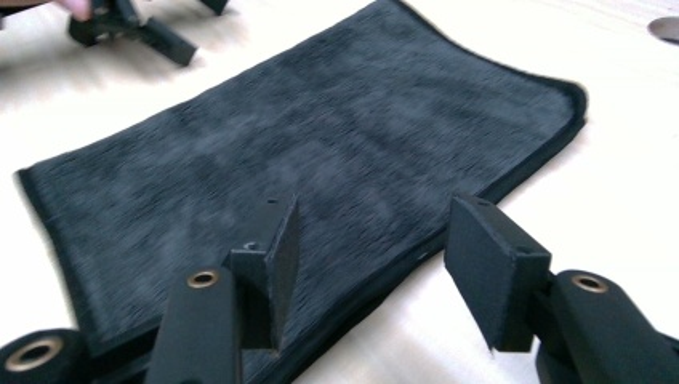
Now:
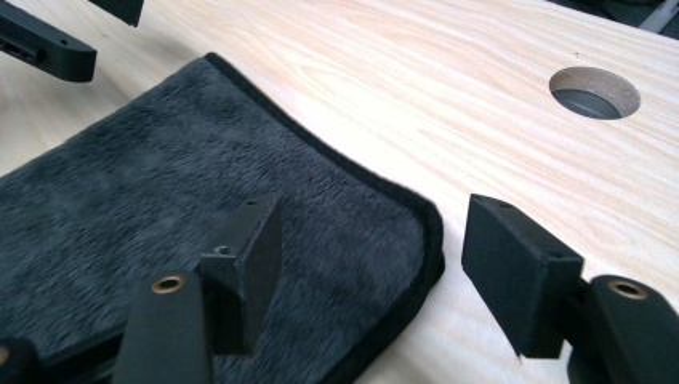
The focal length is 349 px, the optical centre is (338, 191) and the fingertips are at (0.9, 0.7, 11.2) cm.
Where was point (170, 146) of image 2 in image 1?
[365, 53]
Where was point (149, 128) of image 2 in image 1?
[350, 41]
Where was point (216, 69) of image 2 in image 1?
[397, 5]
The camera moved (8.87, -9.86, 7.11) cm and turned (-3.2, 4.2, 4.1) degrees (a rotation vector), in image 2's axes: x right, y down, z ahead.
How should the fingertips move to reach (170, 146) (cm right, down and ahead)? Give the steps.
Same point in image 1: (365, 53)
Lens distortion: small
Corrected for the turn = (365, 53) rotated by (3.2, -4.2, -4.1) degrees = (329, 30)
Parallax in x = 329 − 170 = 159 px
Pixels from centre = 329 − 338 = -9 px
Depth = (focal length × move right − pixels from centre × move ahead) ÷ parallax = (349 × 8.87 − (-9) × 7.11) ÷ 159 = (3095.63 − (-63.99)) ÷ 159 = 3159.62 ÷ 159 = 19.9 cm
Right of the camera = (x − centre x) × depth ÷ focal length = (170 − 338) × 19.9 ÷ 349 = -9.6 cm
Down from the camera = (y − centre y) × depth ÷ focal length = (146 − 191) × 19.9 ÷ 349 = -2.6 cm
Offset = (right, down, depth) − fingertips = (-9.6, -2.6, 19.9) − (0.9, 0.7, 11.2) = (-10.5, -3.3, 8.7) cm
Between the fingers? no
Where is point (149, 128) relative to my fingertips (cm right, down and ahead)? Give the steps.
Same point in image 1: (350, 41)
Lens distortion: small
Corrected for the turn = (350, 41) rotated by (3.2, -4.2, -4.1) degrees = (313, 18)
Parallax in x = 313 − 149 = 164 px
Pixels from centre = 313 − 338 = -25 px
Depth = (focal length × move right − pixels from centre × move ahead) ÷ parallax = (349 × 8.87 − (-25) × 7.11) ÷ 164 = (3095.63 − (-177.75)) ÷ 164 = 3273.38 ÷ 164 = 20.0 cm
Right of the camera = (x − centre x) × depth ÷ focal length = (149 − 338) × 20.0 ÷ 349 = -10.8 cm
Down from the camera = (y − centre y) × depth ÷ focal length = (128 − 191) × 20.0 ÷ 349 = -3.6 cm
Offset = (right, down, depth) − fingertips = (-10.8, -3.6, 20.0) − (0.9, 0.7, 11.2) = (-11.7, -4.3, 8.8) cm
Between the fingers? no
